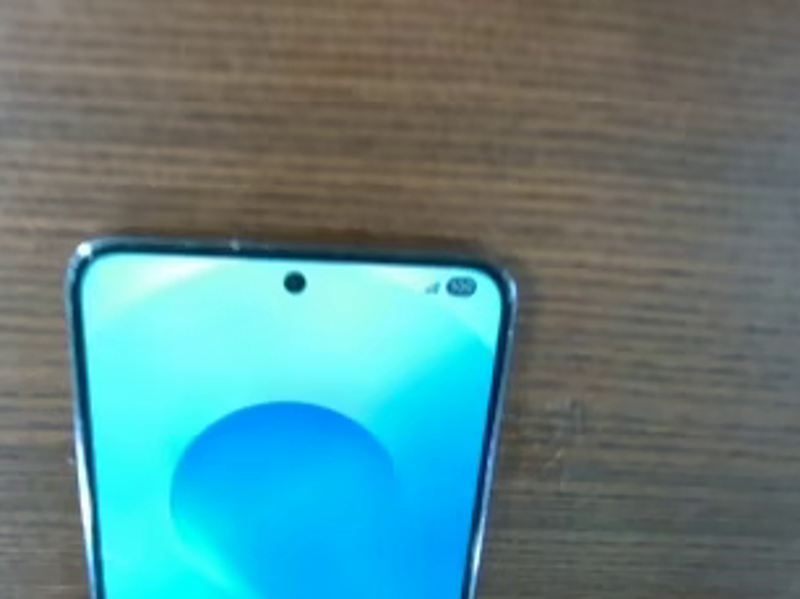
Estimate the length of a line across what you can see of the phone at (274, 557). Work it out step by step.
True size ≈ 7.1 cm
Endpoints: (86, 551), (476, 564)
Size in pixels = √((476 - 86)² + (564 - 551)²) = 390 px
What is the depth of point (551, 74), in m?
0.131
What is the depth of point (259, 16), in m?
0.124
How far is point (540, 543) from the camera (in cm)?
16.7
